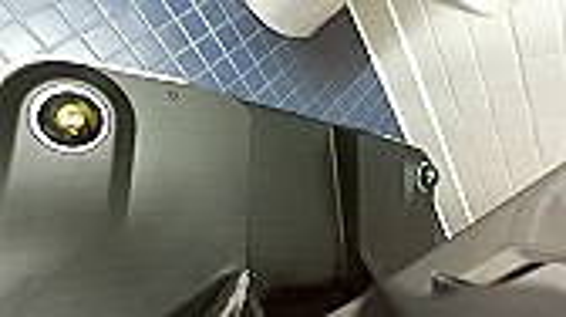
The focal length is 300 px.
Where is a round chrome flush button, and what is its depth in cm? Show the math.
Position in the image: (69, 112)
Opposite edges: (69, 82), (69, 150)
Apparent size = 150 − 82 = 68 px
Real size ≈ 5.3 cm
Depth = focal length × real size / apparent size = 300 × 5.3 / 68 = 23.4 cm
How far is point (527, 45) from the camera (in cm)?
64.7
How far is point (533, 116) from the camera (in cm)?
73.1
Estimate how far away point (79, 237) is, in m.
0.237
